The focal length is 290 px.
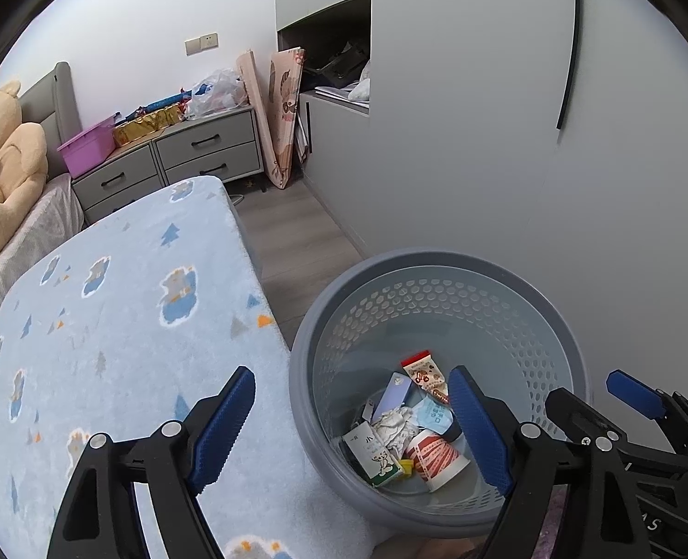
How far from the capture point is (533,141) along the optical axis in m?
0.291

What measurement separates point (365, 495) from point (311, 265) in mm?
908

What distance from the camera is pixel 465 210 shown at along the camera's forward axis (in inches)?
18.78

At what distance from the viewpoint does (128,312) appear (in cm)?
27.0

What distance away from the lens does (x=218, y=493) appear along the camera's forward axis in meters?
0.148

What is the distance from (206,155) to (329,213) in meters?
0.636

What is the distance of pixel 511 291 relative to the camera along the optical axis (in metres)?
0.267

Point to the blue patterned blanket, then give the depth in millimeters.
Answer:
(119, 320), 260 millimeters

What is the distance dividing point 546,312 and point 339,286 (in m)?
0.210

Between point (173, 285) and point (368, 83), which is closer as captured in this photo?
point (173, 285)

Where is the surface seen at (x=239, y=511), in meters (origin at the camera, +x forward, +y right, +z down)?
(0.140, -0.076, 0.160)

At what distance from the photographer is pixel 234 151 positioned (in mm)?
1152

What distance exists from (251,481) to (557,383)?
0.936 feet

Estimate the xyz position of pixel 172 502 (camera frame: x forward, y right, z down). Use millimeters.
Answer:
(40, -40, 49)

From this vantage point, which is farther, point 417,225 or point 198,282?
point 417,225

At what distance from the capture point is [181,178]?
1.101m

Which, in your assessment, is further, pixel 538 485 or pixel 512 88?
pixel 512 88

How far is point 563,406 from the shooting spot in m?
0.099
